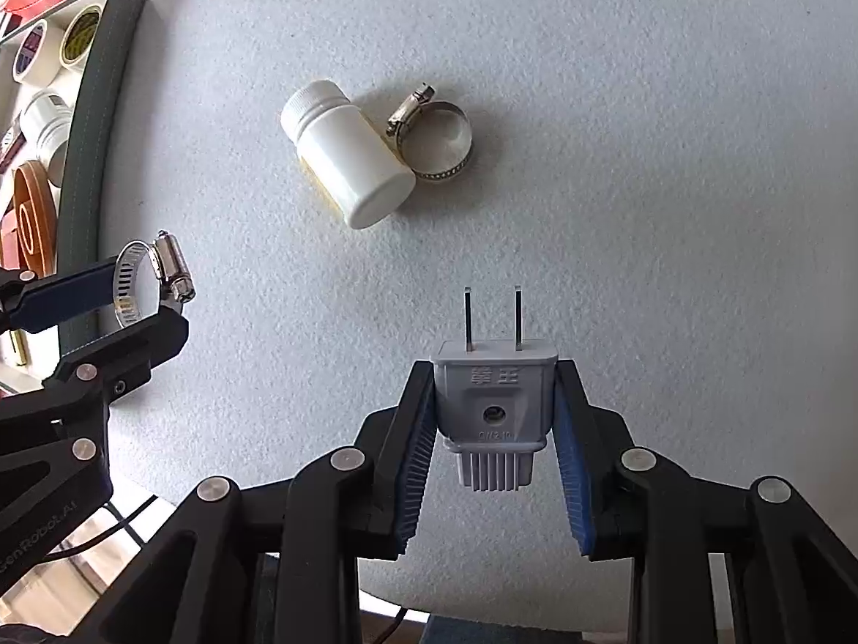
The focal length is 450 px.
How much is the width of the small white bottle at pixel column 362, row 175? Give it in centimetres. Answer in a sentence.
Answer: The small white bottle at pixel column 362, row 175 measures 3.0 centimeters across.
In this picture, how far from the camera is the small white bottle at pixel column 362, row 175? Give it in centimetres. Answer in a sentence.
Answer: Seen from the camera, the small white bottle at pixel column 362, row 175 lies at a depth of 16.5 centimeters.
